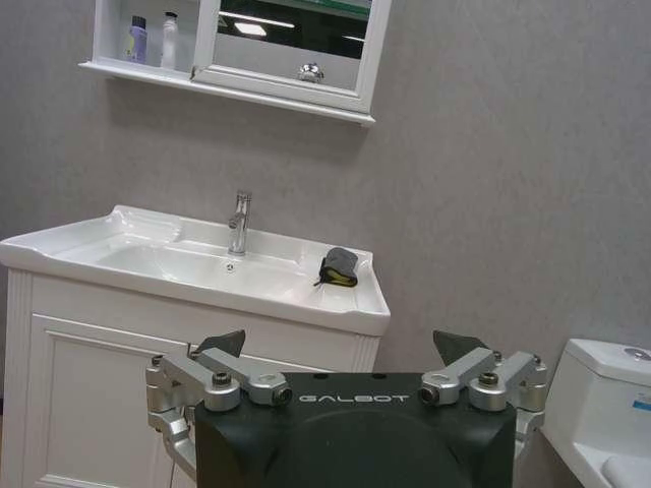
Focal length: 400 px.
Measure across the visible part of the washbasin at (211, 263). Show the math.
True span ≈ 78.8 cm
Edges: (38, 231), (381, 295)
Span in pixels = sqrt((381 - 38)^2 + (295 - 231)^2) = 349 px
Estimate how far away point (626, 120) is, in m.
1.128
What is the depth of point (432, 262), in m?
1.233
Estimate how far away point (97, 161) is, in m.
1.203
